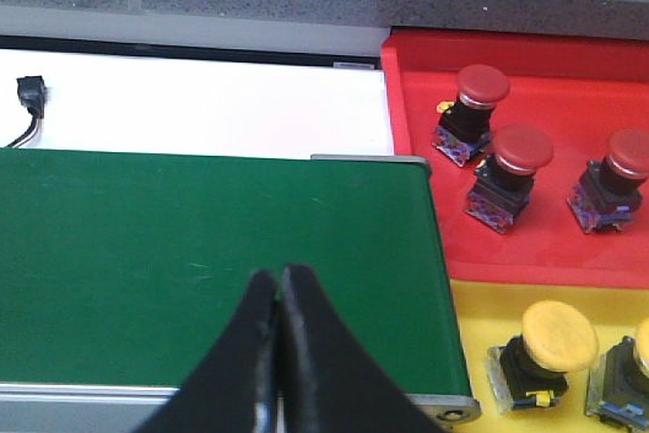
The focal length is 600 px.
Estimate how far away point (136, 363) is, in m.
0.298
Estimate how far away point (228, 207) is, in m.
0.362
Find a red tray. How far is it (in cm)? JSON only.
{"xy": [582, 90], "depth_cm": 54.4}
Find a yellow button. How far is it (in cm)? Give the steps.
Location: (560, 339)
Endpoints: (552, 301), (566, 371)
Size in the image = √((566 - 552)² + (371 - 301)²) = 71 px
Actual size ≈ 3.5 cm
Depth = focal length × actual size / size in the image = 600 × 3.5 / 71 = 29.6 cm
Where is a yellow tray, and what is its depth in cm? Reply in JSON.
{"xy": [490, 308], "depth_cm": 38.9}
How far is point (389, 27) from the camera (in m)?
0.519
